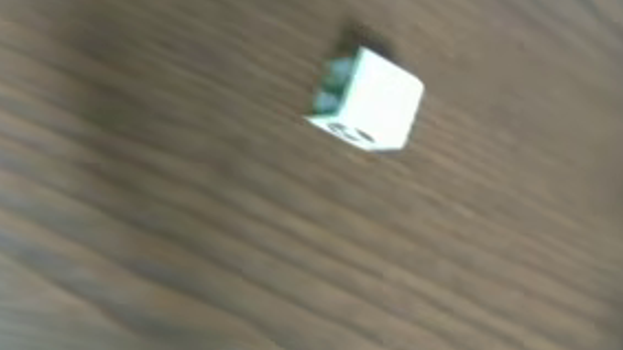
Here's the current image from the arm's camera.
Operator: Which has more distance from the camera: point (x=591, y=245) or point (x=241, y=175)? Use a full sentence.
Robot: Of the two, point (x=241, y=175) and point (x=591, y=245), the farther is point (x=591, y=245).
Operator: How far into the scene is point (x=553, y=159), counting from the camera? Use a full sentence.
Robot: Measured from the camera, point (x=553, y=159) is 37 cm away.
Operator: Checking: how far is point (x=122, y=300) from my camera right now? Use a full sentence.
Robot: The depth of point (x=122, y=300) is 27 cm.
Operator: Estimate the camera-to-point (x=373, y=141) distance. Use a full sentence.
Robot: Point (x=373, y=141) sits 29 cm from the camera.
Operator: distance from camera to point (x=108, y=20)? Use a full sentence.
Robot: The range from the camera to point (x=108, y=20) is 26 cm.
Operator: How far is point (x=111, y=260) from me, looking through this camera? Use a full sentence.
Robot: The estimated depth of point (x=111, y=260) from the camera is 26 cm.
